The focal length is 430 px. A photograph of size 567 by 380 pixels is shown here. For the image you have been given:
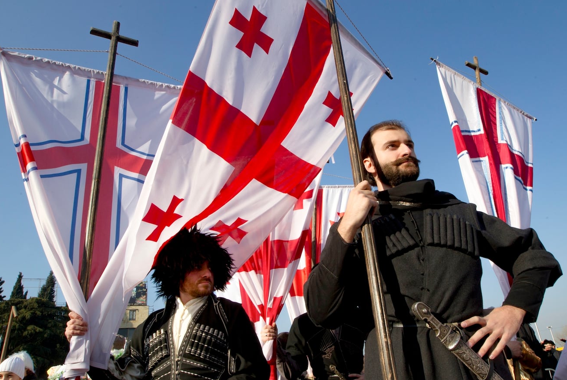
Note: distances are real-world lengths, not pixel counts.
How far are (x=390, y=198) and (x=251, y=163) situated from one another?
135 centimetres

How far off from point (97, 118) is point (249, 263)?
2302mm

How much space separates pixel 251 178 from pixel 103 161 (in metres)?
1.94

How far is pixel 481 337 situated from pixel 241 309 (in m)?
1.79

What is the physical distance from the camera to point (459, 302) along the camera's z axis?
1.59 metres

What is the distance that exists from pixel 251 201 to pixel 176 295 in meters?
0.85

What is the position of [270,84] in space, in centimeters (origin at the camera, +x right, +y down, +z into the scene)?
(-10, -79, 324)

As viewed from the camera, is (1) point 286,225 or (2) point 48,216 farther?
(1) point 286,225

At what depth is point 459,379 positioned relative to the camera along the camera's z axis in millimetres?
1424

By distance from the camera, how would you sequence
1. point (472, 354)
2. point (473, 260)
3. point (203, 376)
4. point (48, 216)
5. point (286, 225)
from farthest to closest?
point (286, 225) > point (48, 216) > point (203, 376) > point (473, 260) > point (472, 354)

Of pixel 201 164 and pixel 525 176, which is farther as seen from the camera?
pixel 525 176

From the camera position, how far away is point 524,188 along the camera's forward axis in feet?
18.5

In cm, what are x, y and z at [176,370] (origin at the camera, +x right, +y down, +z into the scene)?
(-64, 108, 255)

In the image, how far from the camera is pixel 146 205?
2.69m

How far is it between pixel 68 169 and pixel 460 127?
4546mm

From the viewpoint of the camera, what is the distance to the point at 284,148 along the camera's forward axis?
326cm

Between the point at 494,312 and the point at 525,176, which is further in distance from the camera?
the point at 525,176

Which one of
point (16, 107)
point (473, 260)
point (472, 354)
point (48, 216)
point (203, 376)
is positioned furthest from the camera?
point (16, 107)

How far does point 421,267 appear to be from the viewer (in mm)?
1683

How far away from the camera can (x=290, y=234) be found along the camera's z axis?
5047 millimetres

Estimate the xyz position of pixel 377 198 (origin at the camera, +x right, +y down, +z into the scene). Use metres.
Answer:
(0.46, 0.04, 2.05)

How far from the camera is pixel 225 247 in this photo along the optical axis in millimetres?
3287

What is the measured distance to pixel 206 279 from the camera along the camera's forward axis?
117 inches
